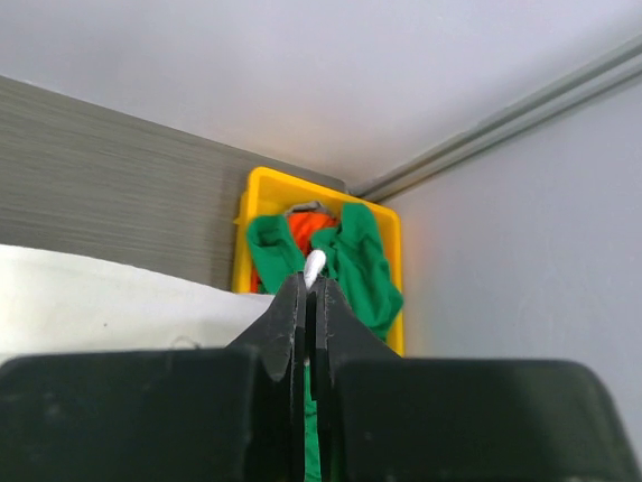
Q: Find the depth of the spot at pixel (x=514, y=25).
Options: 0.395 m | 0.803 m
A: 0.395 m
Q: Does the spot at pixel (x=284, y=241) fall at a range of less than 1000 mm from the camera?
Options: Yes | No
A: Yes
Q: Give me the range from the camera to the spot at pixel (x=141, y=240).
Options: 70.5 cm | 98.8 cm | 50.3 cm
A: 50.3 cm
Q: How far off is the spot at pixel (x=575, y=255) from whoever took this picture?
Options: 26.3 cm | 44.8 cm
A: 44.8 cm
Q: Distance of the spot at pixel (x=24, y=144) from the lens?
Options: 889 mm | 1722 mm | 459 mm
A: 459 mm
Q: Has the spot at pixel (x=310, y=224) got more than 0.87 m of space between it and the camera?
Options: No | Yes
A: No
